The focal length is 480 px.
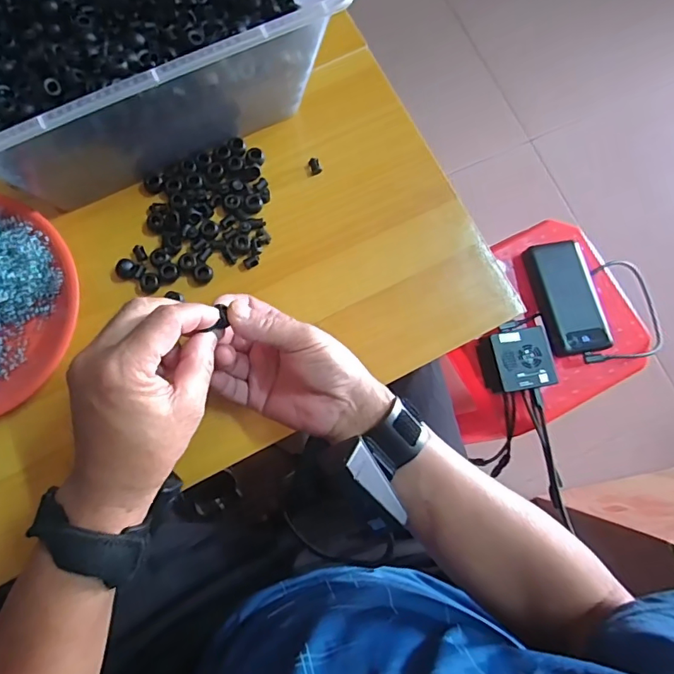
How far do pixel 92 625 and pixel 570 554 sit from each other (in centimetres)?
31.5

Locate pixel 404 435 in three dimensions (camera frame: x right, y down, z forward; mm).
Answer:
(46, 70, 357)

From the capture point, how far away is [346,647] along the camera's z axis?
1.084 ft

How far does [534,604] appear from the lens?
0.357 m

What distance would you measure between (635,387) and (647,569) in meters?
0.407

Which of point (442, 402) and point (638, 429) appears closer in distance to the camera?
point (442, 402)

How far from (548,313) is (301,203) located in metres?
0.402

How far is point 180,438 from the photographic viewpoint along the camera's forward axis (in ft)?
0.923

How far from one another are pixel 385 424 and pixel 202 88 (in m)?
0.282

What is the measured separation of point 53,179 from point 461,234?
361mm

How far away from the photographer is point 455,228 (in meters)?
0.456

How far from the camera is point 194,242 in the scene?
41.5 centimetres

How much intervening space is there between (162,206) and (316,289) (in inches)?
6.27

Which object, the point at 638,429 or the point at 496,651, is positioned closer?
the point at 496,651

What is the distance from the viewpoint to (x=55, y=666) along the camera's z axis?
0.250 meters

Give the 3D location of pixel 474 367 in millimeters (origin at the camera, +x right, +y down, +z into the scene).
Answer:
(182, 39, 686)

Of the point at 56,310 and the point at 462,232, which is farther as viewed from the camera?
the point at 462,232

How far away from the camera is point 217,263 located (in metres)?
0.422

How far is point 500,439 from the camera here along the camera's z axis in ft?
2.302

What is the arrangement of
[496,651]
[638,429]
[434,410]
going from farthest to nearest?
1. [638,429]
2. [434,410]
3. [496,651]

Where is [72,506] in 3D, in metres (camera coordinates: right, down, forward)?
(-0.155, 0.098, 0.268)

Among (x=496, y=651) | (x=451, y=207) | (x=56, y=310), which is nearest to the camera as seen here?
(x=496, y=651)

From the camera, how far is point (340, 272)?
438mm
